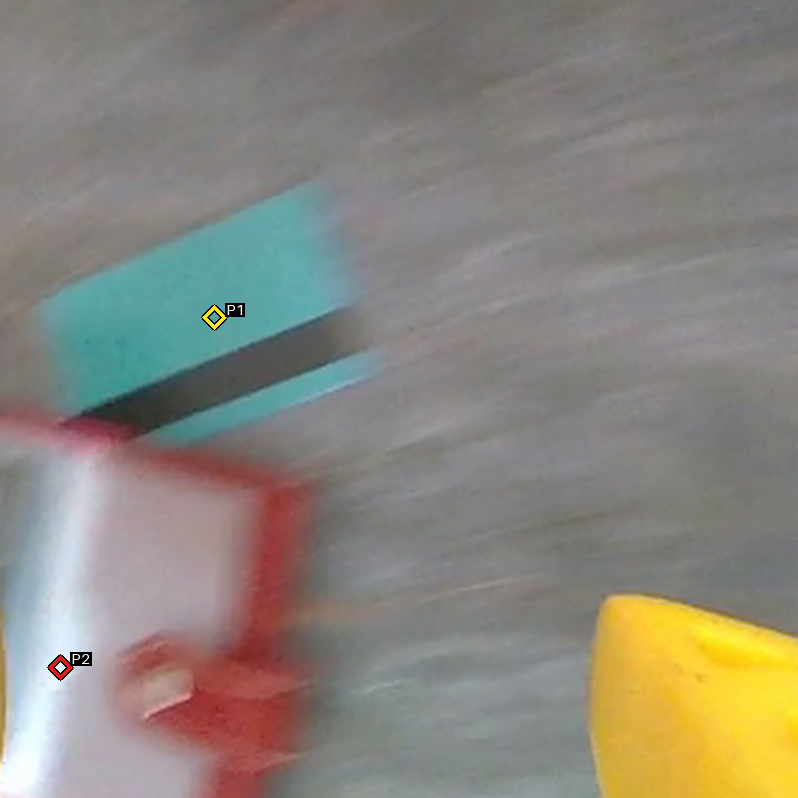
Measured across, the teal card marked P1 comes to 5.3 cm.
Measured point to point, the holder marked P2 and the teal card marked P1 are 9.8 cm apart.
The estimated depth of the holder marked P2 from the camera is 28.0 cm.
